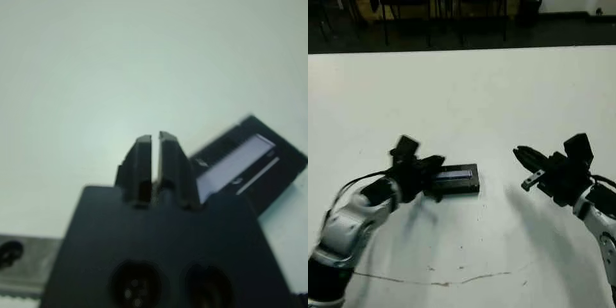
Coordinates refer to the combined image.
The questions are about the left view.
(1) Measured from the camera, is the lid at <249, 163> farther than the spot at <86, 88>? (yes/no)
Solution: No.
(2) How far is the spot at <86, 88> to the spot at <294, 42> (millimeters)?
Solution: The direct distance between the spot at <86, 88> and the spot at <294, 42> works out to 291mm.
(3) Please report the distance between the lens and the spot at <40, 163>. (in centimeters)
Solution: Seen from the camera, the spot at <40, 163> lies at a depth of 16.0cm.
